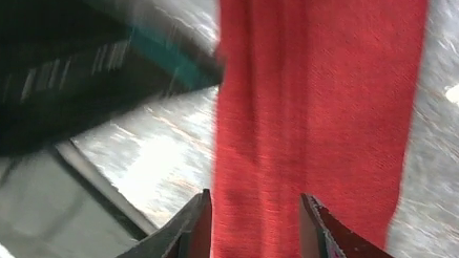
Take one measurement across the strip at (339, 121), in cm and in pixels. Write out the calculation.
Physical span ≈ 9.2 cm
Endpoints: (216, 121), (410, 121)
Span in pixels = 410 - 216 = 194 px
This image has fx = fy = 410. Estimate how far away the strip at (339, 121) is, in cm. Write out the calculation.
Distance from the camera = focal length × physical span / span in pixels = 410 × 9.2 / 194 = 19.4 cm
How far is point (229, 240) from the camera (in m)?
0.22
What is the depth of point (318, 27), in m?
0.17
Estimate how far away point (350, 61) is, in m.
0.17
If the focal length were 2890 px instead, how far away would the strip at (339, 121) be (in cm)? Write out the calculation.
Distance from the camera = focal length × physical span / span in pixels = 2890 × 9.2 / 194 = 137.1 cm
